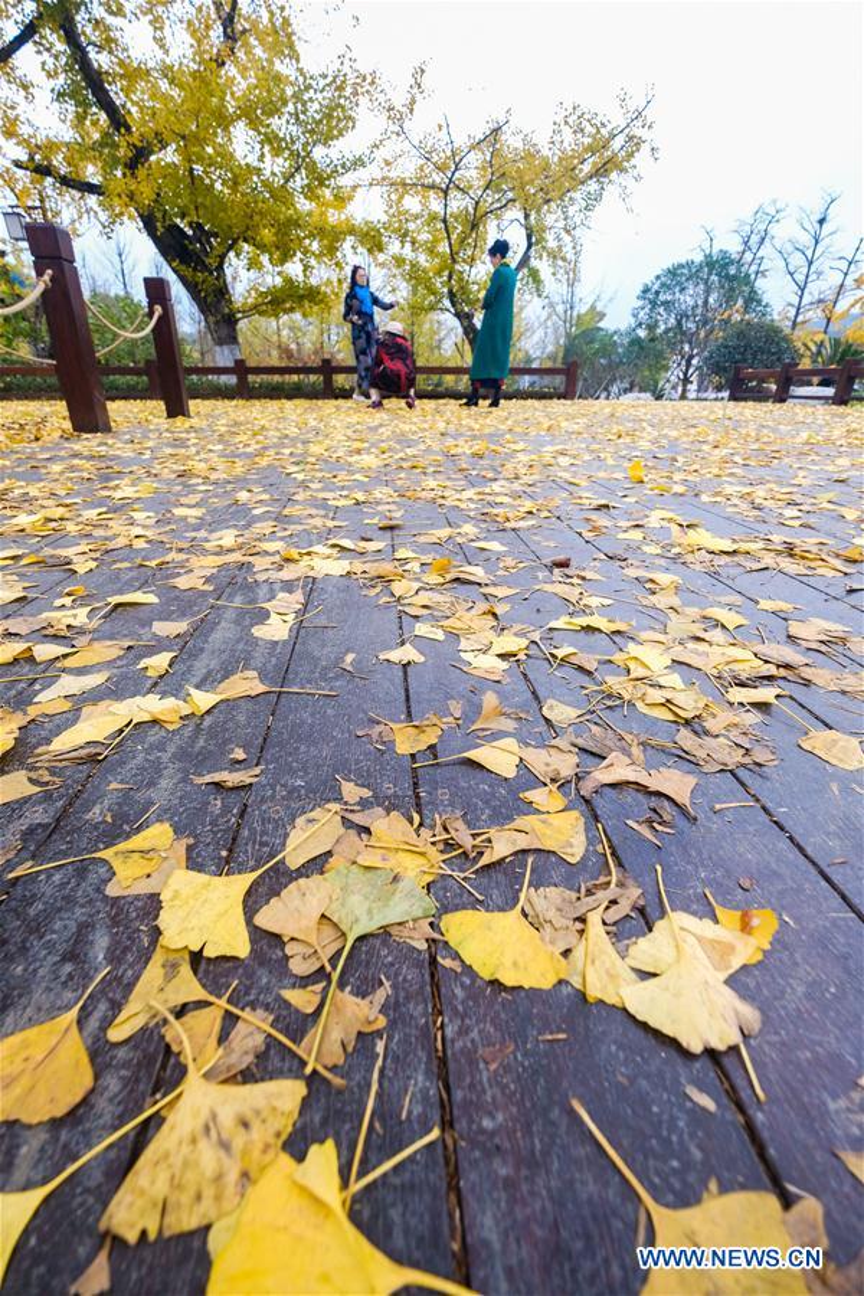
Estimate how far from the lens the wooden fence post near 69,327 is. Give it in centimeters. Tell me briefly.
The camera sees the wooden fence post near 69,327 at a depth of 393.8 cm.
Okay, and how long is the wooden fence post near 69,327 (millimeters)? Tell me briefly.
Lengthwise, the wooden fence post near 69,327 comes in at around 1214 mm.
